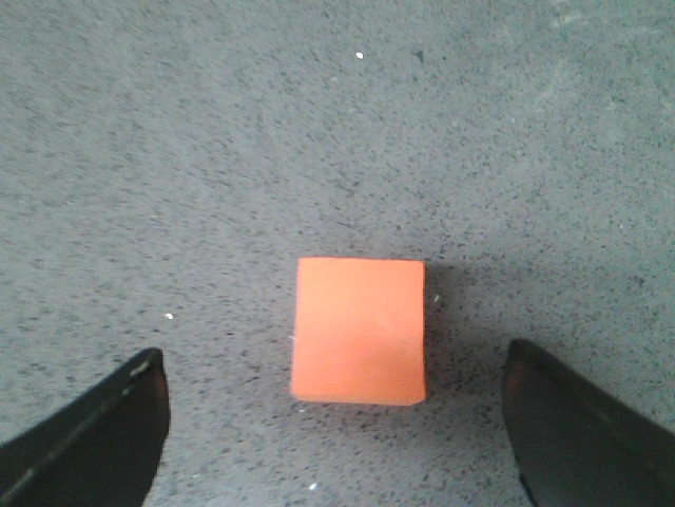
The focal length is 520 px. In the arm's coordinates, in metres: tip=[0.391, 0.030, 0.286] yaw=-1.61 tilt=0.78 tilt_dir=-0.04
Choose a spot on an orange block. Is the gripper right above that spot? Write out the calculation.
Orange block: at (360, 311)
Where the gripper would land: (349, 435)
Offset right in the image ~ 0.007 m
Offset up in the image ~ 0.049 m
Image right, in the arm's axes = (cos(yaw), sin(yaw)) = (cos(-1.61), sin(-1.61)) = (-0.039, -0.999)
Image up, in the arm's axes = (-sin(yaw), cos(yaw)) = (0.999, -0.039)
Move = offset right * image right + offset up * image up = 0.007 * (-0.039, -0.999) + 0.049 * (0.999, -0.039) = (0.049, -0.009) m
New position = tip + move = (0.391, 0.030) + (0.049, -0.009) = (0.440, 0.021) m
Distance to move = sqrt(0.049**2 + (-0.009)**2) = 0.050 m
Lined up (within 0.02 m)? 0.050 >= 0.02, so no
